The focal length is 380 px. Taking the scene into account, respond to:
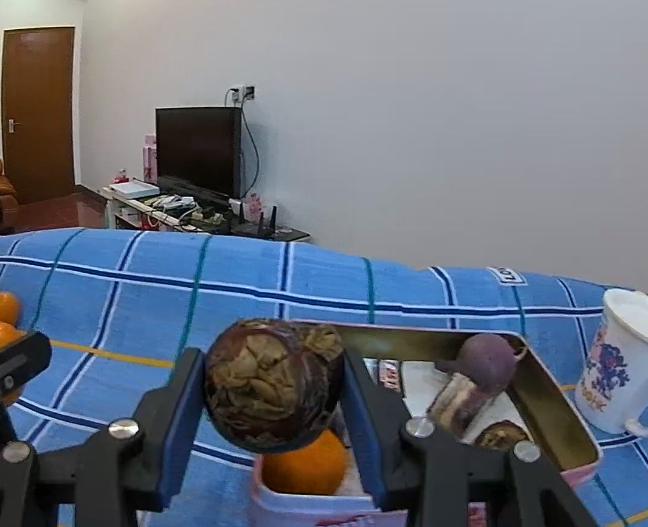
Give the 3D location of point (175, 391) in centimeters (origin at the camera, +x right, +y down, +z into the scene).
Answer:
(-3.8, 3.4, 8.8)

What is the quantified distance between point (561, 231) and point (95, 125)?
154.98 inches

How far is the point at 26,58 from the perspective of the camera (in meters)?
2.685

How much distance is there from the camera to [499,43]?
0.968 m

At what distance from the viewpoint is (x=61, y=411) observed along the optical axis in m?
0.194

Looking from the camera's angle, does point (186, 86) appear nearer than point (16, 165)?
Yes

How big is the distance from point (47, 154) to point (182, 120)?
9.354 ft

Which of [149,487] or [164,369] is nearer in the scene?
[149,487]

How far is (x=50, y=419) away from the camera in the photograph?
18.4 cm

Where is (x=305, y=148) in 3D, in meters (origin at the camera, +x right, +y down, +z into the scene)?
(-0.073, -0.500, 1.576)

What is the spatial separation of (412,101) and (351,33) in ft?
1.290

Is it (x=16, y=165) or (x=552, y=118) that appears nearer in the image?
(x=552, y=118)

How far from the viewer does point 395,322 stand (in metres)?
0.315

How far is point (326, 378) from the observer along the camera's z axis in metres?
0.104

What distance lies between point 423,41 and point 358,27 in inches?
11.40

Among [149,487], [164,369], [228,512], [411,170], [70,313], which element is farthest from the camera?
[411,170]

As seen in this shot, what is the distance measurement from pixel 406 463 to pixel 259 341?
0.053m

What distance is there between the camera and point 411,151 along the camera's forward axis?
1290 millimetres

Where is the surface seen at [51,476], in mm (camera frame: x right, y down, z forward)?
(-56, 46, 54)

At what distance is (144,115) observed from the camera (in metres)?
2.403

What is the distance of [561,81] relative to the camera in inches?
34.60

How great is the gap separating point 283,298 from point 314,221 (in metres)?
1.339

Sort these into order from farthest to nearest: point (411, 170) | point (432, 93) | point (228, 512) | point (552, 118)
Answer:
point (411, 170)
point (432, 93)
point (552, 118)
point (228, 512)
